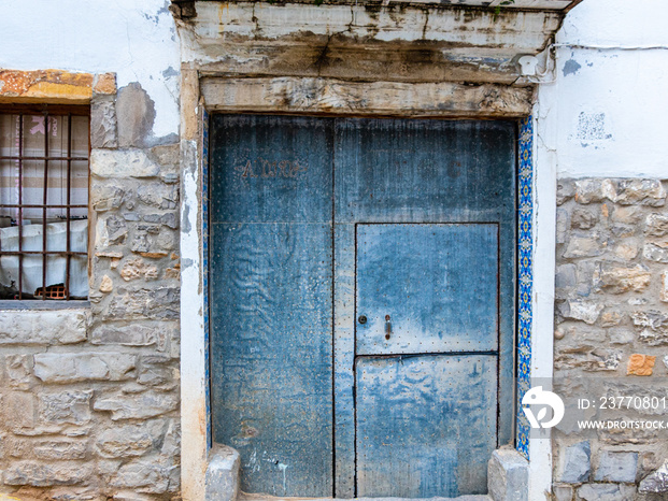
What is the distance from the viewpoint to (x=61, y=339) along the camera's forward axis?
2.40 metres

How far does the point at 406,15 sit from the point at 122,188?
5.16 ft

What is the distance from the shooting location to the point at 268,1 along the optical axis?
218 centimetres

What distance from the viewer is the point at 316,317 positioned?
8.75ft

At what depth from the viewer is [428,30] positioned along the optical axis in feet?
7.60

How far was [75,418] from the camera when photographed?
2.41 meters

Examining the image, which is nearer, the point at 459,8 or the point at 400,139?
the point at 459,8

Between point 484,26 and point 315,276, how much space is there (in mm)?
1479

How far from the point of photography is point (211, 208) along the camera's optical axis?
2602 millimetres

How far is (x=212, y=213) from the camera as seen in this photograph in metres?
2.60

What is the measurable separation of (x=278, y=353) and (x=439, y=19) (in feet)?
6.03

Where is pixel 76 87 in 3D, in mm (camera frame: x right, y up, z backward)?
(-1245, 789, -2381)

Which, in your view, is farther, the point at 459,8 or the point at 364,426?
the point at 364,426

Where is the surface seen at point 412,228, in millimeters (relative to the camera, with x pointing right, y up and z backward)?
(427, 120, -2695)

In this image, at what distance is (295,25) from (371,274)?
129cm

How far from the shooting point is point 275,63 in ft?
7.91

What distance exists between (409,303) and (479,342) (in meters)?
0.45

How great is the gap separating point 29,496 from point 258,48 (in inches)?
97.0

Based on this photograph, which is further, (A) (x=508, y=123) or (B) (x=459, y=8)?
(A) (x=508, y=123)

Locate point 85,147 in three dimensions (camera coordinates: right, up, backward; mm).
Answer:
(-1293, 534, -2558)

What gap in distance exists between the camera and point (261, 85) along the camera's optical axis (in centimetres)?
243
